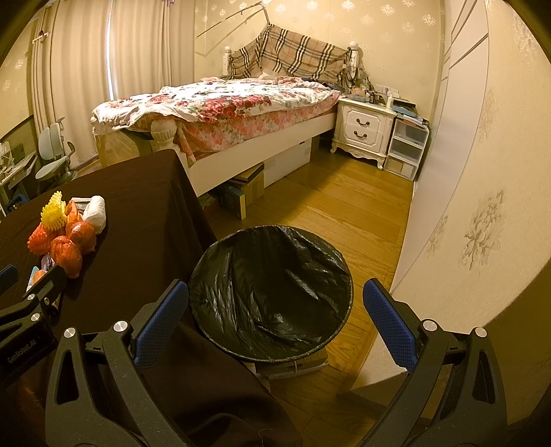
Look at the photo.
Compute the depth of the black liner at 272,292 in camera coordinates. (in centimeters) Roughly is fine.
41 cm
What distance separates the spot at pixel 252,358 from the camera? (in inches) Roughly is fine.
9 in
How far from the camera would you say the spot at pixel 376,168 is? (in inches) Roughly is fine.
67 in
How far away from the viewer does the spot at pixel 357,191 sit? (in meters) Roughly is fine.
1.41 m
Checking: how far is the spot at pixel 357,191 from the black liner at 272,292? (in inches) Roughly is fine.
48 in
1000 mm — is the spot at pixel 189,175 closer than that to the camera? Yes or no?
yes
